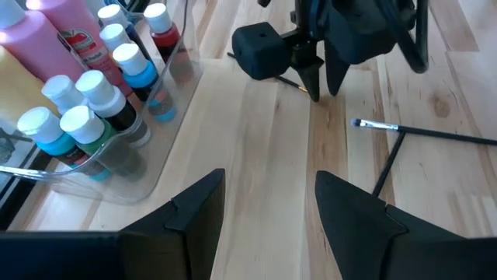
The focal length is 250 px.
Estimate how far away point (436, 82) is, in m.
0.317
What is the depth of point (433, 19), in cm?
37.9
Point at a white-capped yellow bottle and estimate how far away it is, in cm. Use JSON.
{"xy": [21, 96], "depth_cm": 22.4}
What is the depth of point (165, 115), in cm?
31.9
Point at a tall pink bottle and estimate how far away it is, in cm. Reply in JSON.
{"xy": [32, 40], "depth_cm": 22.6}
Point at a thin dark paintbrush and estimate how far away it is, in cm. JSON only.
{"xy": [290, 82], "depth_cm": 34.0}
